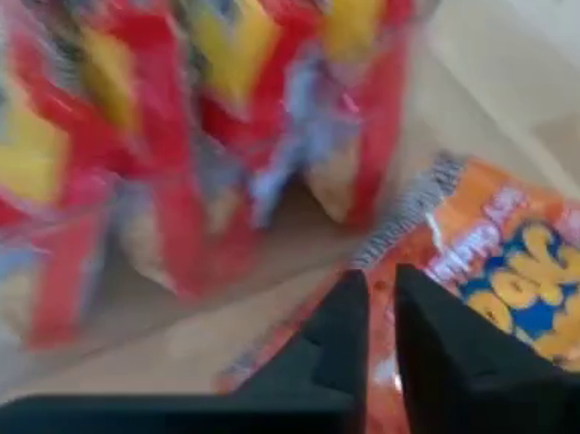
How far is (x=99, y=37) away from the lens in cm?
13.6

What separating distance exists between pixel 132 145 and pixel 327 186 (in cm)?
7.9

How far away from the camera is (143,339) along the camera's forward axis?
7.90 inches

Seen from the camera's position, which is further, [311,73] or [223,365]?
[223,365]

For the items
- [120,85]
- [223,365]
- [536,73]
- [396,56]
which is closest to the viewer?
[120,85]

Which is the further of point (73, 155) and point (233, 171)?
point (233, 171)

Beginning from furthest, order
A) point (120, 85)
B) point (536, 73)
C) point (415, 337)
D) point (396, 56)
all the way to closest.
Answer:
point (536, 73)
point (396, 56)
point (120, 85)
point (415, 337)

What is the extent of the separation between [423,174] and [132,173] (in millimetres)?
130

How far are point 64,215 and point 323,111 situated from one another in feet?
0.29

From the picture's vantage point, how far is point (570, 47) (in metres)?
0.27

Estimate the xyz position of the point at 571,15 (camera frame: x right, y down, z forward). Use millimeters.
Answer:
(168, -120, 282)

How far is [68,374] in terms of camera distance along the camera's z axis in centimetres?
19.7

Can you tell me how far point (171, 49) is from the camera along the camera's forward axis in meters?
0.14

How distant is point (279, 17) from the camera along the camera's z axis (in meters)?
0.13

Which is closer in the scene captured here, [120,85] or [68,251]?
[120,85]

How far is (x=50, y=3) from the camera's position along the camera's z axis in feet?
0.48

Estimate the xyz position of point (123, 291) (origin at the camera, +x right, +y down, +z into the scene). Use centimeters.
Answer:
(-7.1, 3.2, 21.5)

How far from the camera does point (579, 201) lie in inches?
8.04

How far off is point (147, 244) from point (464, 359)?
0.13 m

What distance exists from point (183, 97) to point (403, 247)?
0.329ft

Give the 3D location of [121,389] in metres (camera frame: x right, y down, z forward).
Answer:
(-0.063, 0.065, 0.190)

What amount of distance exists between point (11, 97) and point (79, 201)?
33 millimetres

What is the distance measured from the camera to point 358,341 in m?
0.07
